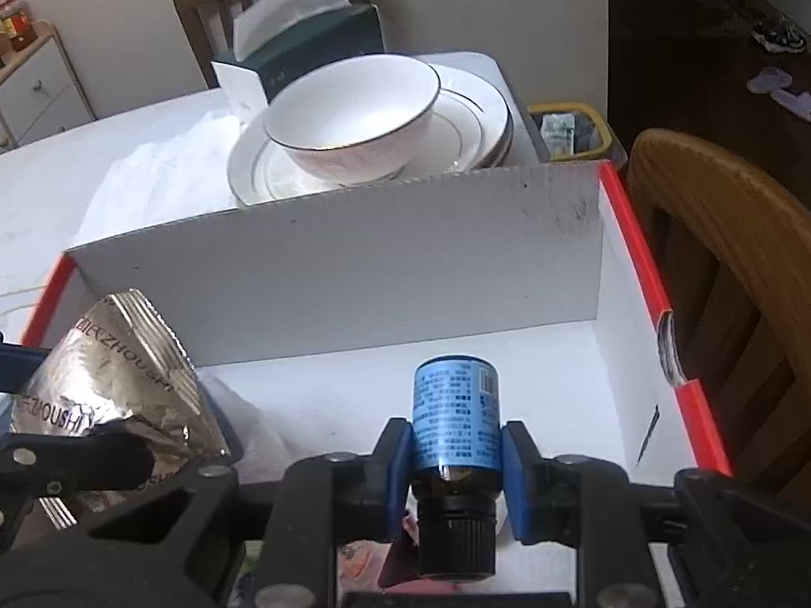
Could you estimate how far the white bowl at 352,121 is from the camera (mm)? Roughly 389 millimeters from the viewpoint.
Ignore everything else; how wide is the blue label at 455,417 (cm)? Close to 2.2 centimeters.
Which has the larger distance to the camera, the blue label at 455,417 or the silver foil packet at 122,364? Looks like the silver foil packet.
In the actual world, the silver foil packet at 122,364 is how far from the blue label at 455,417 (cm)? My estimate is 11.5 centimeters.
